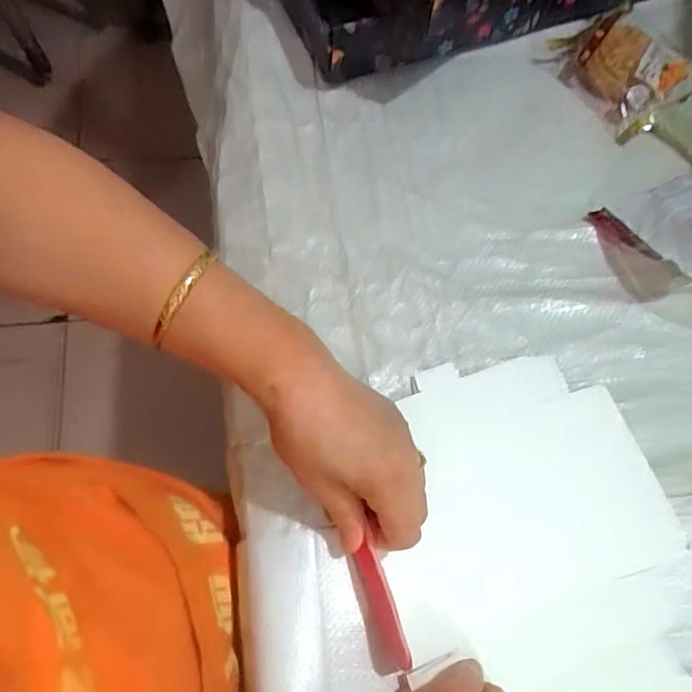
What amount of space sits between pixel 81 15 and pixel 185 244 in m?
1.703

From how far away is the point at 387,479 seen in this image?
32.2cm

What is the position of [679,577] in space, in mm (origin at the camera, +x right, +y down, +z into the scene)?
(228, 158, 375)

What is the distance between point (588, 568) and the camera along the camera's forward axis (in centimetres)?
38.9

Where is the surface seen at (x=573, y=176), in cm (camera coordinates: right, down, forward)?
(20.4, -15.0, 52.7)

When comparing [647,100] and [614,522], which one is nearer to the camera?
[614,522]

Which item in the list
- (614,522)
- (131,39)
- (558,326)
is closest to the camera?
(614,522)

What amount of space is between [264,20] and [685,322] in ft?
1.594

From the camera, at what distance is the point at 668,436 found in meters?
0.420

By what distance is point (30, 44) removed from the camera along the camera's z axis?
1568mm

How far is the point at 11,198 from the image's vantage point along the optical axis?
29.1cm

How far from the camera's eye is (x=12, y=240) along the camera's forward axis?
0.300m

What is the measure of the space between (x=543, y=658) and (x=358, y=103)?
49.2cm

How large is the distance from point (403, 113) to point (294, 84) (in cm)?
10.7

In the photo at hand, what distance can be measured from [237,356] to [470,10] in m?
0.388

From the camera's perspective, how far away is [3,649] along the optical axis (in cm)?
18.2

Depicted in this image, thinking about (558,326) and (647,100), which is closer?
(558,326)

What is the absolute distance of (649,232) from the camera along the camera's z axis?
18.38 inches

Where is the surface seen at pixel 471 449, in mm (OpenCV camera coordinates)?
(93, 78, 419)

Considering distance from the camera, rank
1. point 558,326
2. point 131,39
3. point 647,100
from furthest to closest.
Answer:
1. point 131,39
2. point 647,100
3. point 558,326

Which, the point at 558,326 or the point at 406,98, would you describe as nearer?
the point at 558,326

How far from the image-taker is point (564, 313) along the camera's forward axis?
17.93 inches

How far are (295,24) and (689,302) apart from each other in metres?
0.441
